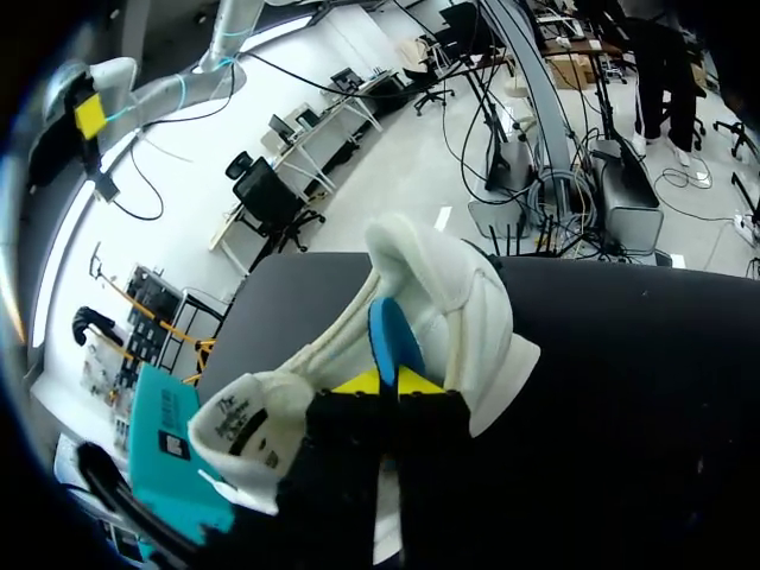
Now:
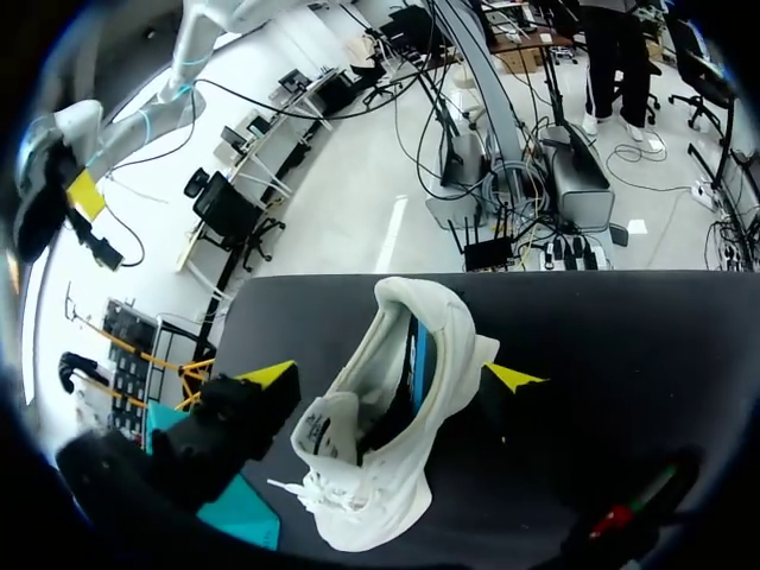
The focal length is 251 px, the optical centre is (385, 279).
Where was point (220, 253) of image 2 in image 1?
[256, 238]
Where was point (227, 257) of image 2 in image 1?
[263, 243]
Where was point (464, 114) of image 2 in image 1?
[515, 125]
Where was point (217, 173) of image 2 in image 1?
[261, 159]
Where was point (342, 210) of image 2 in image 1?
[383, 210]
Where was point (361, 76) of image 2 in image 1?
[414, 80]
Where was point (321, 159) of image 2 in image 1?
[368, 159]
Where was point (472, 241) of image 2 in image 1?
[512, 253]
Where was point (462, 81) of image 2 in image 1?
[513, 89]
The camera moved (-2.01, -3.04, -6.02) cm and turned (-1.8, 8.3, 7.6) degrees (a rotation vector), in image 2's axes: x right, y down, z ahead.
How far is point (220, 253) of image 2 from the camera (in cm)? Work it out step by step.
Match in image 1: (256, 238)
Lens distortion: too large to triangulate
Depth by eye ≈ 266.4 cm
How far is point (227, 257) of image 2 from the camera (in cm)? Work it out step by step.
Match in image 1: (263, 243)
Lens distortion: too large to triangulate
Depth by eye ≈ 275.2 cm
